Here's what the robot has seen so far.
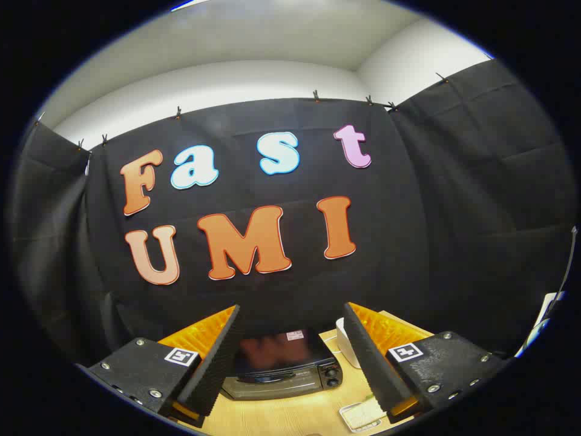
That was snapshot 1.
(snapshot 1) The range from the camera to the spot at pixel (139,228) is 0.697 m.
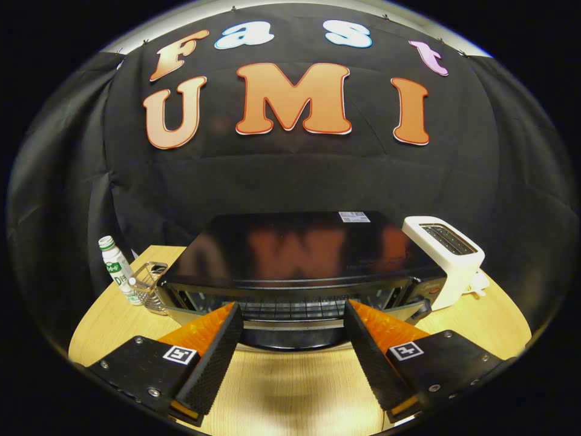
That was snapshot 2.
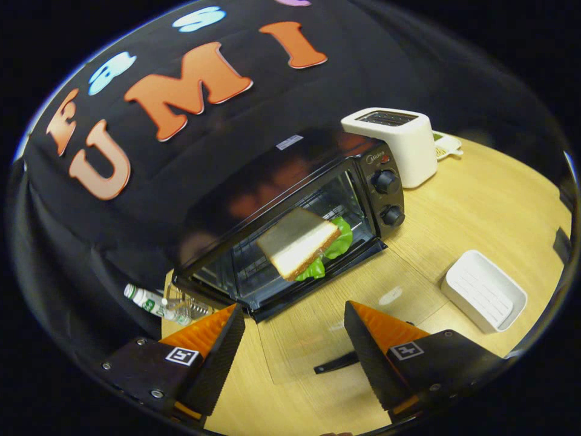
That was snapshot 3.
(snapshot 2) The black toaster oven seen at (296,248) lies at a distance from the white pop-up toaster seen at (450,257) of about 0.261 m.
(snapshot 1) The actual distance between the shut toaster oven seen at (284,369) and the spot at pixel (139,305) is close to 0.798 m.
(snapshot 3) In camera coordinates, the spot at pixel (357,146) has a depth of 0.222 m.
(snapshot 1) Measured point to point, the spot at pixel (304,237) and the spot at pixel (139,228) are 0.736 m apart.
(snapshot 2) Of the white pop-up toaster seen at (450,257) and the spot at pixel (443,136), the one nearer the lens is the white pop-up toaster seen at (450,257).
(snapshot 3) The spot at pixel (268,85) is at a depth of 0.471 m.
